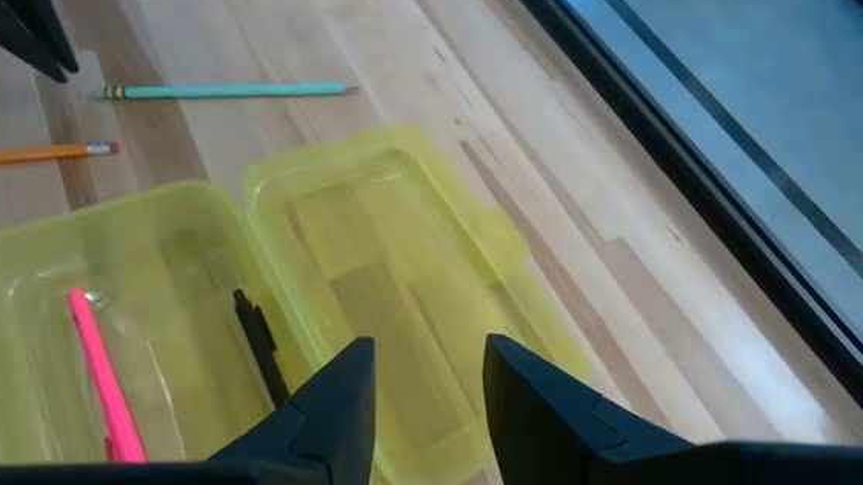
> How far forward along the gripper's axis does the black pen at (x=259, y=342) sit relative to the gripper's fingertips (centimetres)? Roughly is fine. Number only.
16
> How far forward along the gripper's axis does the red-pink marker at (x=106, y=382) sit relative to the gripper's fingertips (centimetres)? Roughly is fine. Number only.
13
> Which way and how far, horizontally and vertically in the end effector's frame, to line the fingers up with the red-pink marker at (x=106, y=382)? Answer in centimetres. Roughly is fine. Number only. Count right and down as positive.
-15, 9
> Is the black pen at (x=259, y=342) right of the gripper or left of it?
left
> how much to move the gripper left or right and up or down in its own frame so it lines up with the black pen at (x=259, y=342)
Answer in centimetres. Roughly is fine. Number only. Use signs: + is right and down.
-8, 8
